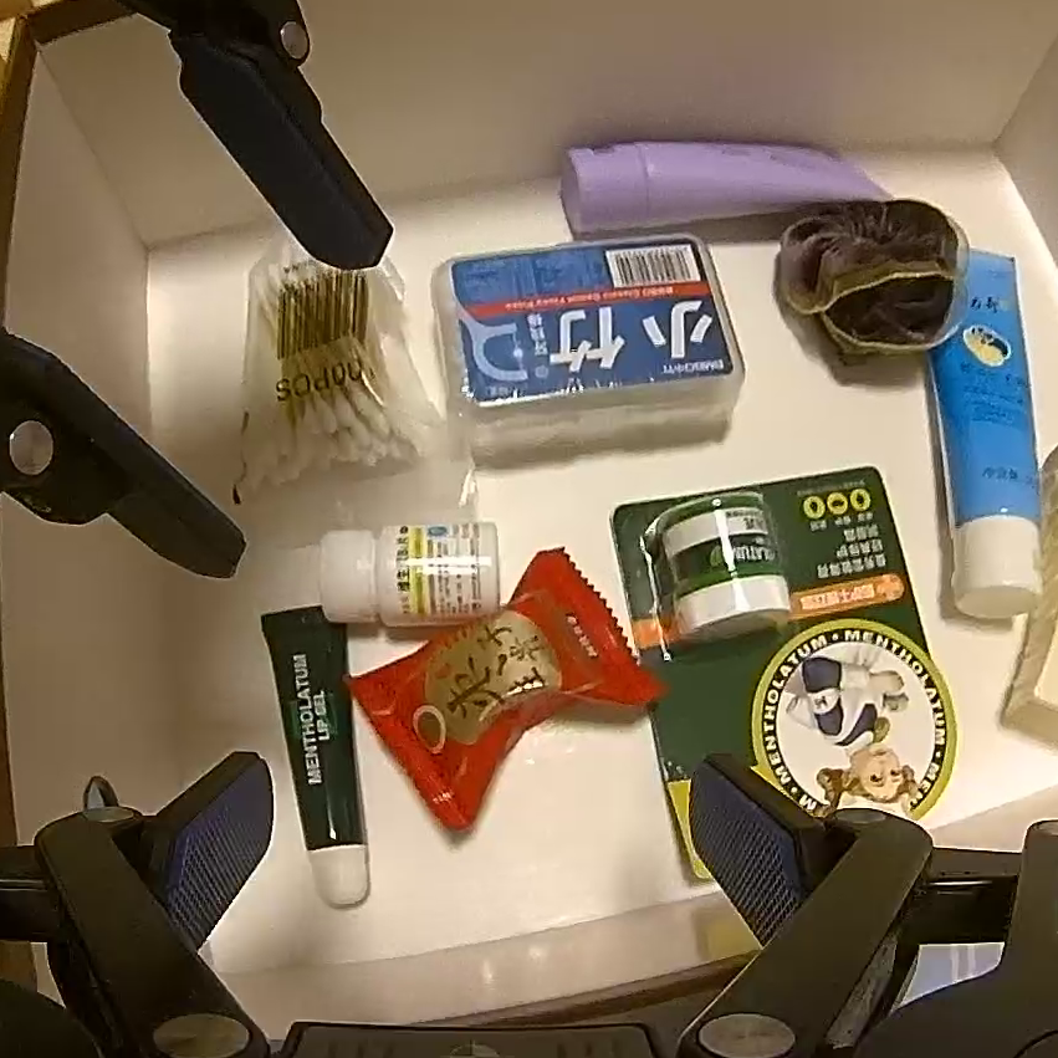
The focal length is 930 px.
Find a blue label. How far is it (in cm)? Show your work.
Position in the image: (575, 317)
Opposite edges: (459, 332), (717, 303)
Span in the image = sqrt((717 - 459)**2 + (332 - 303)**2) = 260 px
Actual span ~ 7.6 cm
Depth = focal length * actual span / span in the image = 930 * 7.6 / 260 = 27.2 cm
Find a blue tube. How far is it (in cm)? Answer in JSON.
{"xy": [982, 397], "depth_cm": 25.7}
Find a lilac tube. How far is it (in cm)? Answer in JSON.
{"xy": [637, 183], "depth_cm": 27.8}
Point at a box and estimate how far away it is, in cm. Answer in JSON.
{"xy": [1003, 76], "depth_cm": 27.2}
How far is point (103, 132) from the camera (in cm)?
23.9
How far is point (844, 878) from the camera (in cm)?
8.4
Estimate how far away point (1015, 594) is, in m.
0.234
